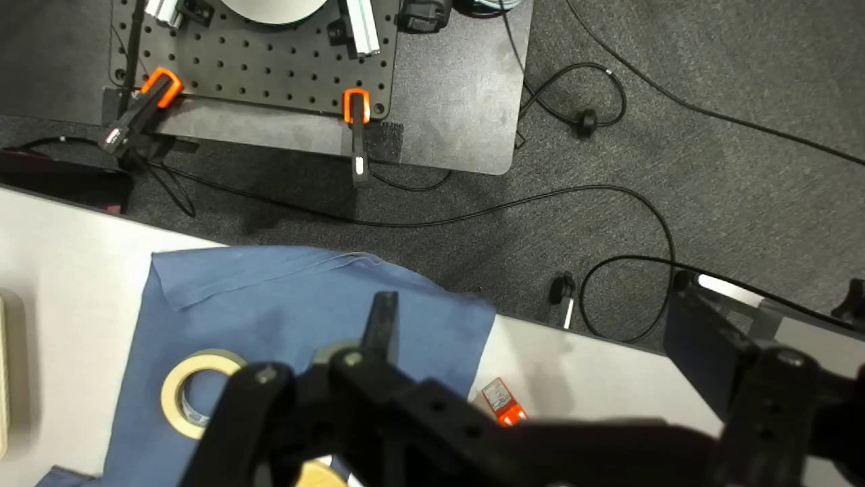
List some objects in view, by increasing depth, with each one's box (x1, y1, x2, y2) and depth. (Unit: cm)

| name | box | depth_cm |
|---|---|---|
| orange black clamp | [100, 68, 183, 159] | 52.6 |
| orange black clamp | [343, 89, 370, 187] | 55.3 |
| perforated metal plate | [110, 0, 399, 119] | 55.4 |
| small orange box | [482, 377, 527, 426] | 60.3 |
| masking tape roll | [161, 349, 246, 440] | 63.5 |
| blue cloth | [86, 247, 495, 487] | 65.2 |

